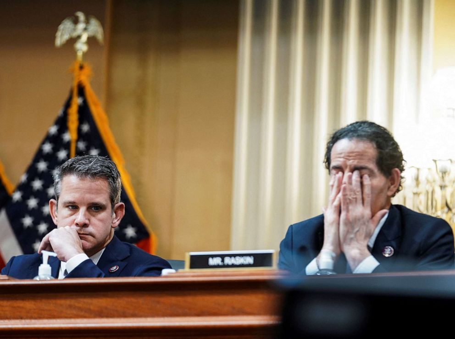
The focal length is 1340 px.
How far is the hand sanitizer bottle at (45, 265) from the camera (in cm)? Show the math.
Endpoints: (48, 251), (43, 280)
Actual span ≈ 9.8 cm
Span in the image = √((48 − 43)² + (280 − 251)²) = 29 px
Depth = focal length × actual span ÷ span in the image = 1340 × 9.8 ÷ 29 = 452.8 cm
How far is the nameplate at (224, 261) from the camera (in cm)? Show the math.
Endpoints: (185, 261), (274, 259)
Actual span ≈ 24.6 cm
Span in the image = √((274 − 185)² + (261 − 259)²) = 89 px
Depth = focal length × actual span ÷ span in the image = 1340 × 24.6 ÷ 89 = 370.4 cm
